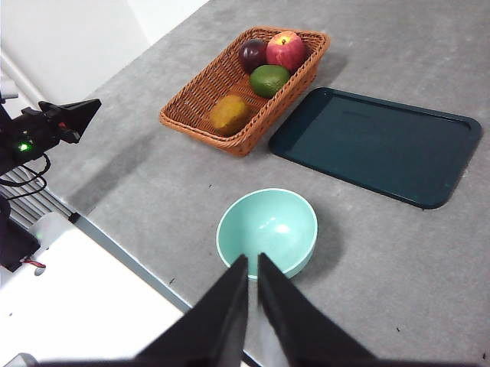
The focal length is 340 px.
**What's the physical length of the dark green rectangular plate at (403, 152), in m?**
0.271

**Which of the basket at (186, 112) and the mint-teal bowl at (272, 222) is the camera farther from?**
basket

